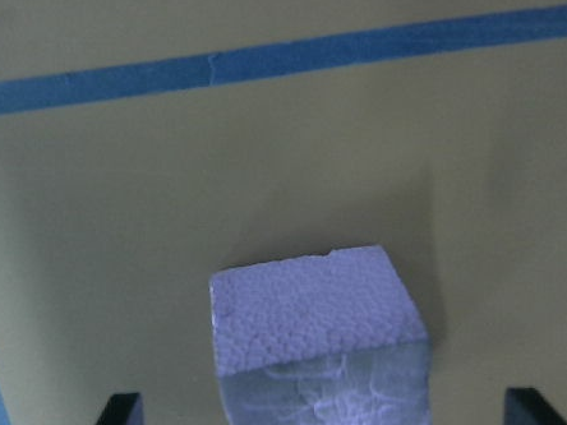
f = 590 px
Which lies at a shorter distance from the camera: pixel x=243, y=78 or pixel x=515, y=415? pixel x=515, y=415
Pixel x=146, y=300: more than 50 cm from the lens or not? no
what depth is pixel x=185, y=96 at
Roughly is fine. 18 cm
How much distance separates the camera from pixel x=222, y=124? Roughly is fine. 19 cm
